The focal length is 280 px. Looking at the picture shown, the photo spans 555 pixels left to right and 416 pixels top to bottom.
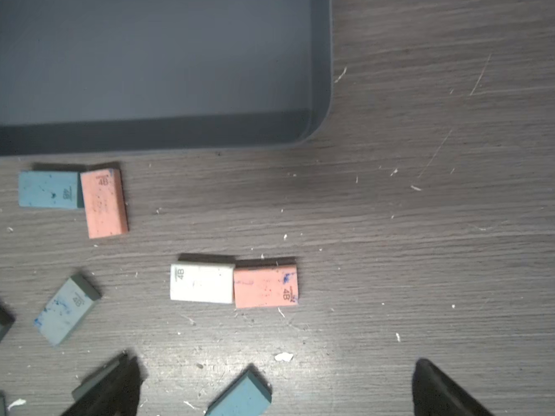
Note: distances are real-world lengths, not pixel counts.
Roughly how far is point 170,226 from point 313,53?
0.154 metres

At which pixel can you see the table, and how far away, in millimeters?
(500, 178), 185 millimeters

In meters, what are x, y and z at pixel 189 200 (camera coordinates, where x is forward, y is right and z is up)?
(0.207, -0.064, 0.005)

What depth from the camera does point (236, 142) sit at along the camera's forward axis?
20.0cm

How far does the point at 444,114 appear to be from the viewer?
189 mm

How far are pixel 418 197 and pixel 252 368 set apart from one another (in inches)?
6.48

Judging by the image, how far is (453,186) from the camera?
188 mm

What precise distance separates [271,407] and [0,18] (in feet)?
1.116

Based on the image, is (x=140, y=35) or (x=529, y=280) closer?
(x=529, y=280)

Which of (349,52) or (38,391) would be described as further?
(38,391)

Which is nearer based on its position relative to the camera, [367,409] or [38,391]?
[367,409]

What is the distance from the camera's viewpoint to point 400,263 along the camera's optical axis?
19.2cm

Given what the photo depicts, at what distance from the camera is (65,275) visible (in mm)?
218

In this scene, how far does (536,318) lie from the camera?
0.184 m

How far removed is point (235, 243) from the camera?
8.04 inches

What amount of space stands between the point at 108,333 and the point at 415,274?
0.756 ft

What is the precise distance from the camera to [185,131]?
204 mm

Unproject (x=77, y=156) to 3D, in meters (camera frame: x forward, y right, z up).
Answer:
(0.212, -0.149, 0.035)
